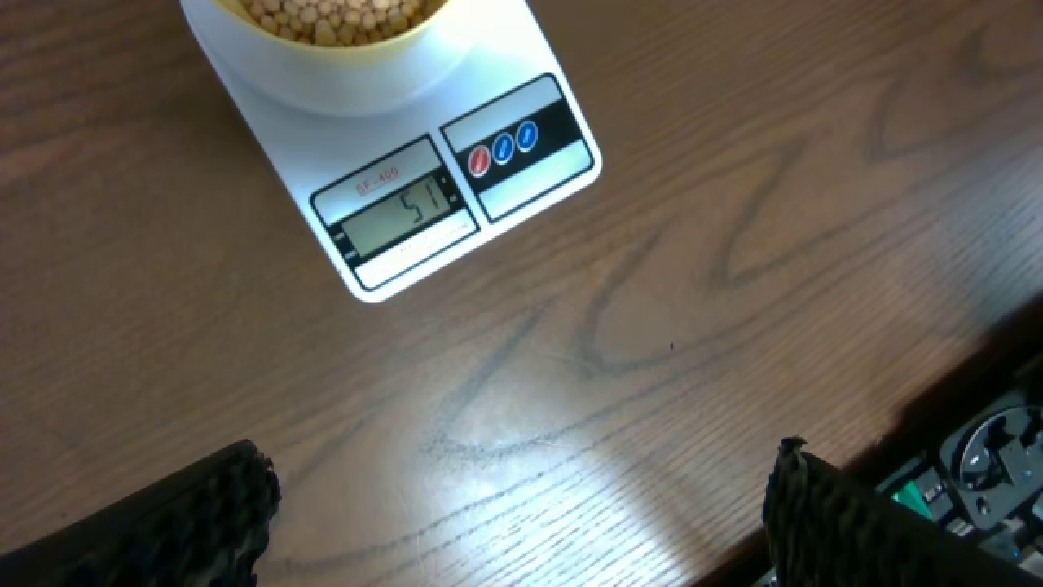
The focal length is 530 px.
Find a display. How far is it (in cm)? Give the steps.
Pixel: (411, 209)
Edges: (351, 240), (442, 192)
Span in the image = √((442 - 351)² + (240 - 192)²) = 103 px
Real span ≈ 5.2 cm
Depth = focal length × real span / span in the image = 530 × 5.2 / 103 = 26.8 cm
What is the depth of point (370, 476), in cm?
28.6
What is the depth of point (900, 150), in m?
0.348
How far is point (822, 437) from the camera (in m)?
0.340
